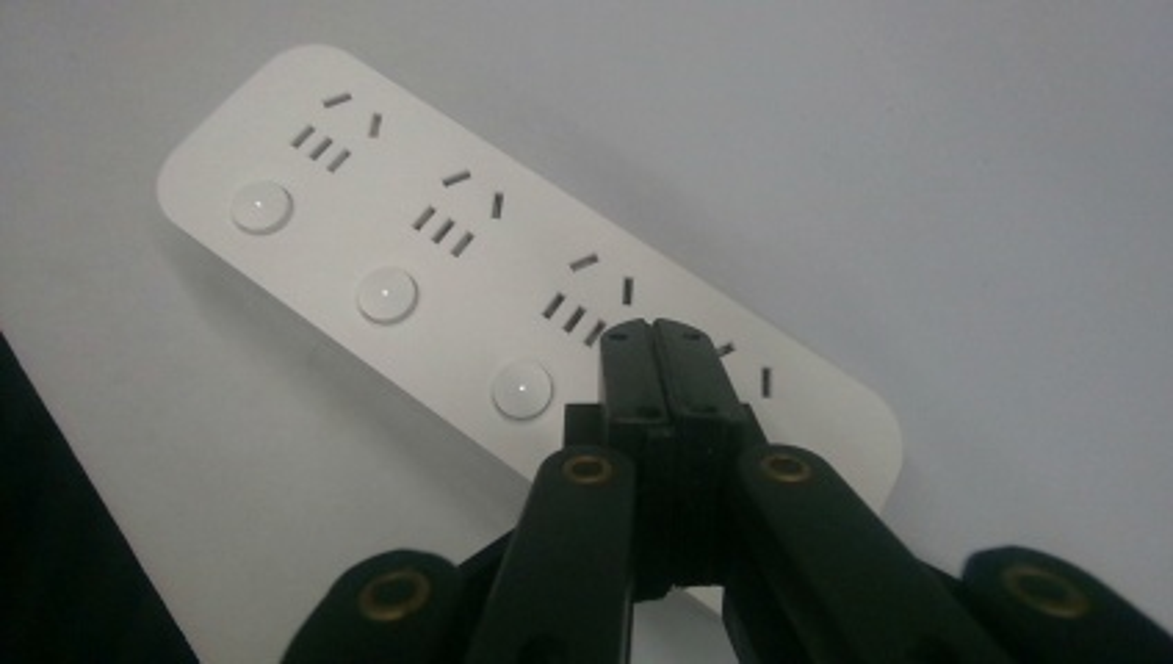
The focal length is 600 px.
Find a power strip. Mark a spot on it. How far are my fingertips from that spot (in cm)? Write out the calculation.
Where the fingertips would meet: at (633, 366), depth ≈ 11.2 cm
Power strip: at (430, 253), depth ≈ 15.6 cm
Forward = object depth - fingertip depth = 15.6 - 11.2 = 4.4 cm
Right of the fingertips ≈ -4.9 cm
Down from the fingertips ≈ -2.7 cm
Straight-line distance = sqrt(forward^2 + right^2 + down^2) = sqrt(4.4^2 + (-4.9)^2 + (-2.7)^2) = 7.1 cm
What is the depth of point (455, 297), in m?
0.153
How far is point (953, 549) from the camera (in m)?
0.172
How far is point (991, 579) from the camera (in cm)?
5.5
